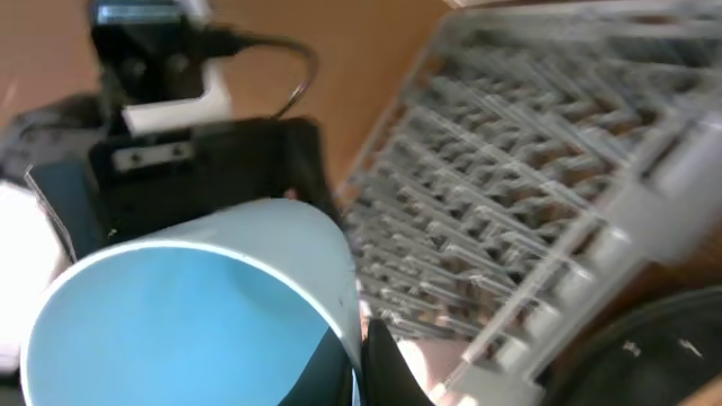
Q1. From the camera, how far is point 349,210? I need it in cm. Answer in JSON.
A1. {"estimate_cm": 75.0}

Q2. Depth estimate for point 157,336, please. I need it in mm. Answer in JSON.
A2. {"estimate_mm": 114}

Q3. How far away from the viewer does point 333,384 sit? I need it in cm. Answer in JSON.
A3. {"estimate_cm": 6.2}

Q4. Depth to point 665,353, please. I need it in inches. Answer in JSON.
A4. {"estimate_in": 10.8}

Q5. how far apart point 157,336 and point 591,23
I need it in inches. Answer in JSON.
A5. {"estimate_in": 17.9}

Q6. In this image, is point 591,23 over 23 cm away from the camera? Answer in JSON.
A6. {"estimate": true}

